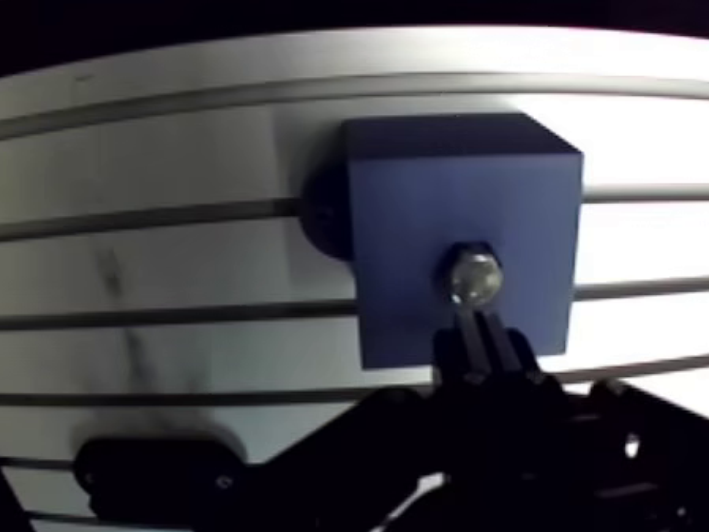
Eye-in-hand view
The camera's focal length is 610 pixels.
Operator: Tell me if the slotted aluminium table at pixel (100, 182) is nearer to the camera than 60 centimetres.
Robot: Yes.
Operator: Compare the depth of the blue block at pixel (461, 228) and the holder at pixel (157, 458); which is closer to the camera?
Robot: blue block
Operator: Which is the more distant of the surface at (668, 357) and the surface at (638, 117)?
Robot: surface at (668, 357)
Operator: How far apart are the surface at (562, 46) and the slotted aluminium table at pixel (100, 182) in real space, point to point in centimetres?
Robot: 20.7
